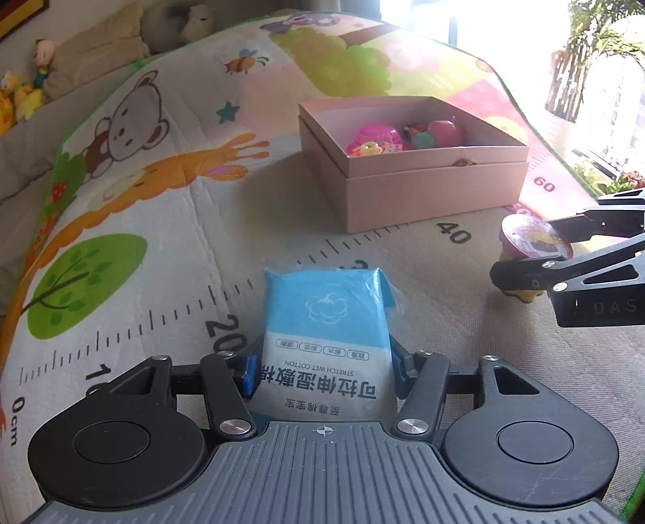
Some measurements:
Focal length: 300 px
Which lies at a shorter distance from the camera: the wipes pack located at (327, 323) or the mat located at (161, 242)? the wipes pack
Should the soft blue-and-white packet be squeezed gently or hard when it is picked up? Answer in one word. Gently
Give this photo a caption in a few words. Grippers at work over an animal-print mat
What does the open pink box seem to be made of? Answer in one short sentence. It seems to be made of cardboard.
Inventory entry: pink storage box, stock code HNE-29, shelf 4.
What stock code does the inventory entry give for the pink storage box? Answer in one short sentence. The stock code is HNE-29.
